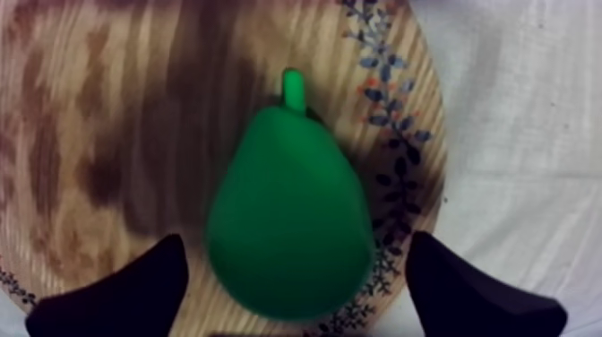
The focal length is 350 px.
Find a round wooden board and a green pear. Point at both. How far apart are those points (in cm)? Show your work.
Round wooden board: pixel (107, 134), depth ≈ 14.2 cm
Green pear: pixel (288, 224), depth ≈ 10.8 cm
Offset across the image ≈ 9.4 cm
Depth offset = 14.2 - 10.8 = 3.4 cm
Total distance = sqrt(offset across the image^2 + depth offset^2) = sqrt(9.4^2 + 3.4^2) = 10.0 cm
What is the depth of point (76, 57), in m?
0.13
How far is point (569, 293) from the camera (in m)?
0.22
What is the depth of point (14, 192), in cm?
14.8
